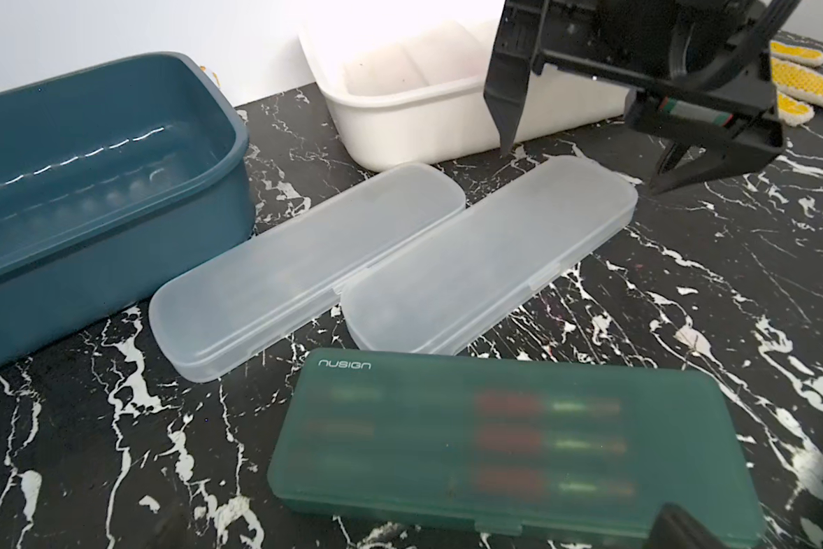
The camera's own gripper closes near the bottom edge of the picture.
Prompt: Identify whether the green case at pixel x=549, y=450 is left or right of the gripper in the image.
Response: right

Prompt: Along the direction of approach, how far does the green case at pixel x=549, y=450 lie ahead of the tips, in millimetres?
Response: 84 millimetres

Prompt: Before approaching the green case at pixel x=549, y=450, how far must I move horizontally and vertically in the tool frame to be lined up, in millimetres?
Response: right 53 millimetres and down 69 millimetres

